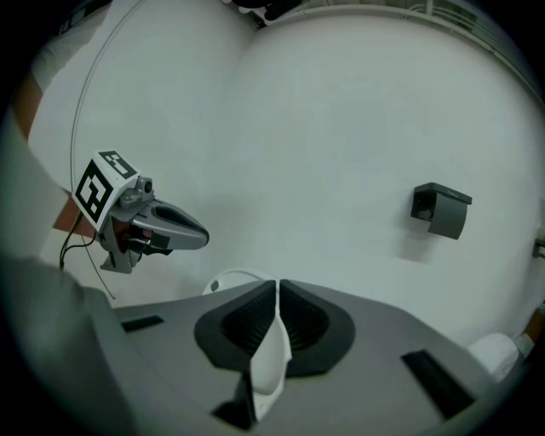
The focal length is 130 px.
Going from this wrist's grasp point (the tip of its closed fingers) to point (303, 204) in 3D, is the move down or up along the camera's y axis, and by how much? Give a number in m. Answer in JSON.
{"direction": "up", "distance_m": 0.098}

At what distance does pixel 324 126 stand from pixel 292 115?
16.0 cm

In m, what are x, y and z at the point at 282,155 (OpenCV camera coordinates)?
(0.030, -0.257, 0.505)

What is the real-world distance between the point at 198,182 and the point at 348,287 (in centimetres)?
94.5

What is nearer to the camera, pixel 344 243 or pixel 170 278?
pixel 344 243

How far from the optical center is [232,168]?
640 millimetres

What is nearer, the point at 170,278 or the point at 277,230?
the point at 277,230

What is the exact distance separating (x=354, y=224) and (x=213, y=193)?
74.0 centimetres

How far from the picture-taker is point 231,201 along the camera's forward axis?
0.654 meters

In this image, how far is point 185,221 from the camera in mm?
178

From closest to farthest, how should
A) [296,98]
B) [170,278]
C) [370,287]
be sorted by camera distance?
[370,287]
[296,98]
[170,278]

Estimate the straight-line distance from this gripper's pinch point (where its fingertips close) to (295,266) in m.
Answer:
0.428

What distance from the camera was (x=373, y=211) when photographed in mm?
362

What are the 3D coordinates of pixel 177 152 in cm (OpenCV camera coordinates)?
(-53.0, -34.8, 55.6)

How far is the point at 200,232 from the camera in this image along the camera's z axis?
17.3 cm

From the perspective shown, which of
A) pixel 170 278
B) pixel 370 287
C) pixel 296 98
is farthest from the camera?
pixel 170 278

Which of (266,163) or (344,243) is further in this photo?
(266,163)

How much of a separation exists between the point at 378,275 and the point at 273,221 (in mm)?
450

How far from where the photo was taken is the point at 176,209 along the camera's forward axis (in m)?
0.181

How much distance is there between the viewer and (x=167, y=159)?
20.40 inches

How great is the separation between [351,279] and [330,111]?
2.125ft

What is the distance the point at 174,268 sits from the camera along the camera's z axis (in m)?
0.674

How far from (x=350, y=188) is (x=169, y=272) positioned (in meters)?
1.063

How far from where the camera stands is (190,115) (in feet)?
1.774

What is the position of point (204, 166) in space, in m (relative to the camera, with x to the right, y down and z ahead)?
(-0.449, -0.322, 0.731)

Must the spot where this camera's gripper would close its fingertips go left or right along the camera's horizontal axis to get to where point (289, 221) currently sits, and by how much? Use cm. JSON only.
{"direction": "right", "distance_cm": 6.6}

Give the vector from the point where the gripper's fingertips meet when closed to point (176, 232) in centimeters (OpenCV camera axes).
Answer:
(-11.7, -3.4, 3.1)
